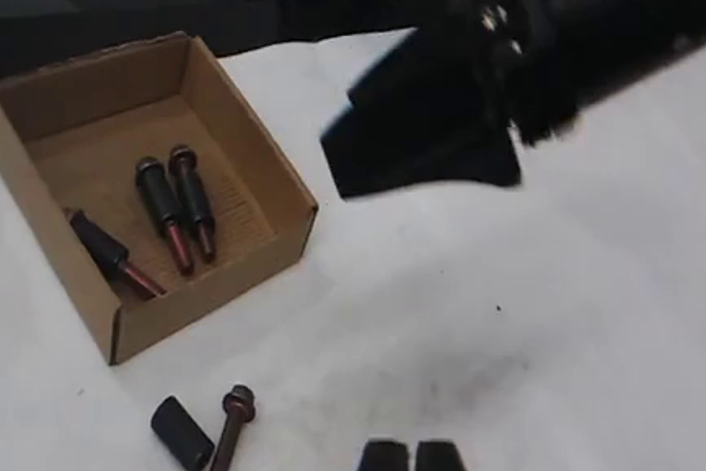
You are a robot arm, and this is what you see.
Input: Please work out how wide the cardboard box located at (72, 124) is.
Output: Roughly 12.9 centimetres
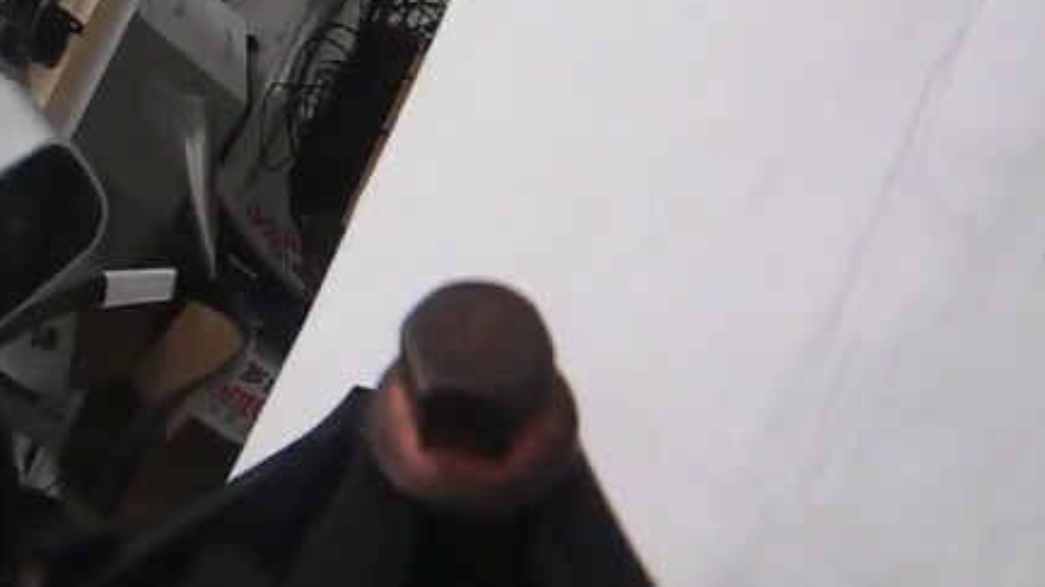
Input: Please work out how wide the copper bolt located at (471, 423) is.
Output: Roughly 1.6 centimetres
